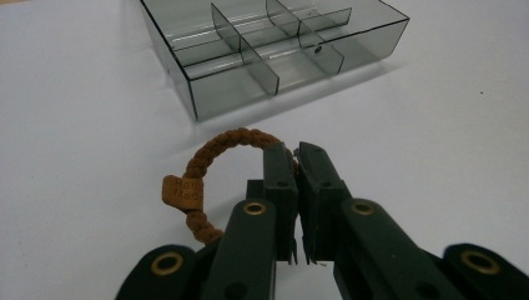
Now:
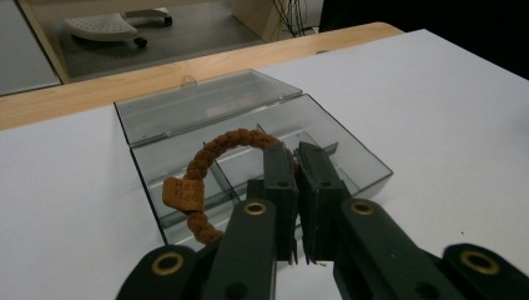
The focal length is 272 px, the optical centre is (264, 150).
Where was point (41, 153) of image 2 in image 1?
[52, 21]
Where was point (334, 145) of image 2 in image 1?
[348, 10]
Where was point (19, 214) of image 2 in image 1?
[34, 64]
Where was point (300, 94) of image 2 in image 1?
out of view
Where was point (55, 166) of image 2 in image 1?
[66, 32]
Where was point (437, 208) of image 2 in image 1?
[455, 74]
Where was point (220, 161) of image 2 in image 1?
[228, 31]
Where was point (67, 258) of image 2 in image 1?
[81, 95]
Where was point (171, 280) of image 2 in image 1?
on the gripper
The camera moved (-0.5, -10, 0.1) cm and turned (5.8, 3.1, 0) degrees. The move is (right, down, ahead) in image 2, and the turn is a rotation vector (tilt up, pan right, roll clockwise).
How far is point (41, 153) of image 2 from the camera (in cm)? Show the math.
Same point in image 1: (52, 21)
Lens distortion: small
With the camera's turn undone = (52, 21) rotated by (-5.8, -3.1, 0) degrees = (37, 48)
Parallax in y = 48 - 153 = -105 px
Pixels from centre = 48 - 150 = -102 px
Depth = (focal length * move down - pixels from centre * move ahead) / parallax = (272 * (-10) - (-102) * 0.1) / (-105) = (-2720 - (-10.2)) / (-105) = -2709.8 / (-105) = 25.8 cm
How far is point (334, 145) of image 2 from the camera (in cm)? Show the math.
Same point in image 1: (348, 10)
Lens distortion: small
With the camera's turn undone = (348, 10) rotated by (-5.8, -3.1, 0) degrees = (329, 45)
Parallax in y = 45 - 145 = -100 px
Pixels from centre = 45 - 150 = -105 px
Depth = (focal length * move down - pixels from centre * move ahead) / parallax = (272 * (-10) - (-105) * 0.1) / (-100) = (-2720 - (-10.5)) / (-100) = -2709.5 / (-100) = 27.1 cm
